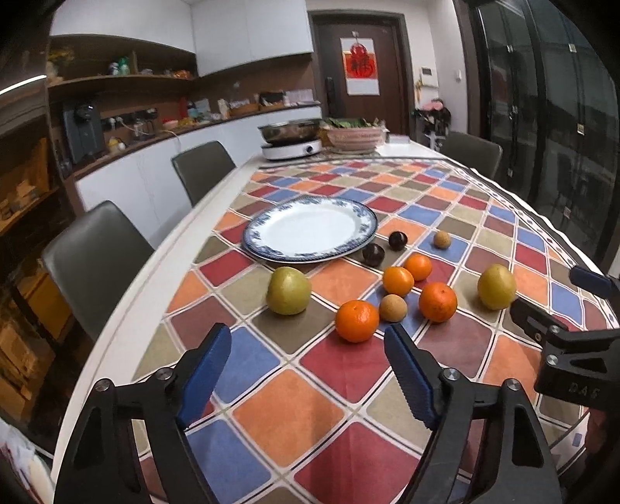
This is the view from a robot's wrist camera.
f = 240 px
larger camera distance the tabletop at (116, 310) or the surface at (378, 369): The tabletop at (116, 310).
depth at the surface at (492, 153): 59.3 centimetres.
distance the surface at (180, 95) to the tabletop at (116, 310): 236.5 centimetres.
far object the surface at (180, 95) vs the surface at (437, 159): The surface at (180, 95).
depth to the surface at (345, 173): 63.6 centimetres.
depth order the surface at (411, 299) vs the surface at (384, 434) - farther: The surface at (411, 299).
